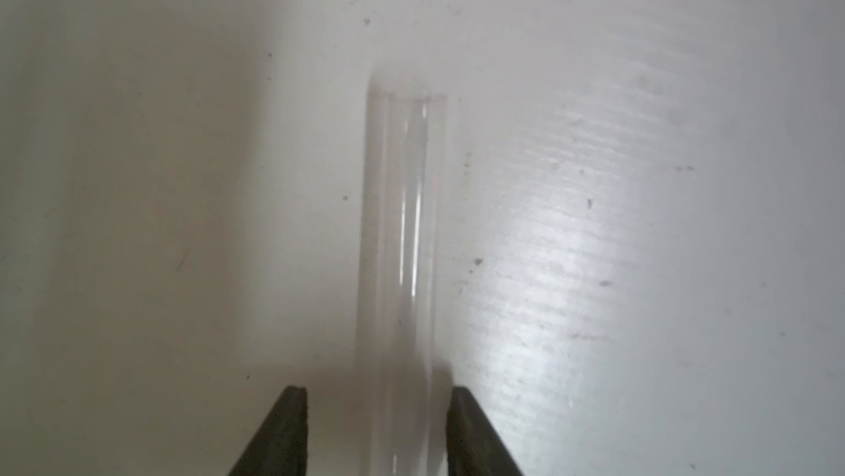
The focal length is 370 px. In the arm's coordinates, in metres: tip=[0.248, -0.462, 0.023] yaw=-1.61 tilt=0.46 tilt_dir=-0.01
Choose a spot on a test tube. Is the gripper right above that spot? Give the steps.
Test tube: pixel (406, 149)
Where the gripper would land: (379, 397)
Error right in the picture ≈ 0.008 m
Error up in the picture ≈ 0.061 m
Picture right, in the arm's axes = (cos(yaw), sin(yaw)) = (cos(-1.61), sin(-1.61)) = (-0.039, -0.999)
Picture up, in the arm's axes = (-sin(yaw), cos(yaw)) = (0.999, -0.039)
Move = error right × picture right + error up × picture up = 0.008 × (-0.039, -0.999) + 0.061 × (0.999, -0.039) = (0.061, -0.010) m
Goal = tip + move = (0.248, -0.462) + (0.061, -0.010) = (0.309, -0.472) m
Length of the move = √(0.061² + (-0.010)²) = 0.062 m
Lined up (within 0.02 m)? 0.062 ≥ 0.02, so no
